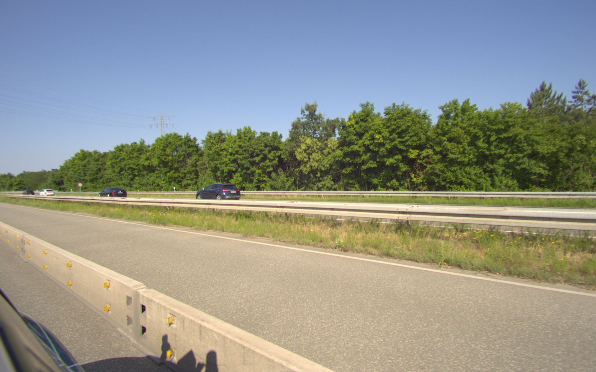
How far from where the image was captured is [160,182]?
51941mm

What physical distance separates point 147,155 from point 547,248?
52.8 meters

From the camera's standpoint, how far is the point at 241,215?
37.3 feet

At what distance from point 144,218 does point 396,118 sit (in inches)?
796

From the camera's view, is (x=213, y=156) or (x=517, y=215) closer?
(x=517, y=215)

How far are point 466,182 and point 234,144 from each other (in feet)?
87.4

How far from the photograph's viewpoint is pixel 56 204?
26.1 m

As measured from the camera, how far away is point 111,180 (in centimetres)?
6545

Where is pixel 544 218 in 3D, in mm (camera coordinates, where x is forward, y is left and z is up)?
(5527, -4473, -582)

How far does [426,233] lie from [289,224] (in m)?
3.74

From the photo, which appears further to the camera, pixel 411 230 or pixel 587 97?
pixel 587 97

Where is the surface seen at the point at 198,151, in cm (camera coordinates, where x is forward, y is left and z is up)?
(5202, 1586, 549)

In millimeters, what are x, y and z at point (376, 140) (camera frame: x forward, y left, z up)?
(24743, -6663, 3459)

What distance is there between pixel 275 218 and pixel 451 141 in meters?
18.7

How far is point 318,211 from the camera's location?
8785 millimetres

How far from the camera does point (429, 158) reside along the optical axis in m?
24.4

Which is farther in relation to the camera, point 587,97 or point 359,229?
point 587,97

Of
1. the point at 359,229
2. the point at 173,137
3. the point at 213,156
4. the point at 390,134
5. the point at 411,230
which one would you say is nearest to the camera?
the point at 411,230

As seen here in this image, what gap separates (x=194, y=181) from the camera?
4776 centimetres

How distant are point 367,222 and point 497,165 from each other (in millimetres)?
17545

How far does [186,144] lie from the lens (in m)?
50.4

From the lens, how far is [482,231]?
6993 mm

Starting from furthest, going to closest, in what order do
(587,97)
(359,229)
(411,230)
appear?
(587,97), (359,229), (411,230)
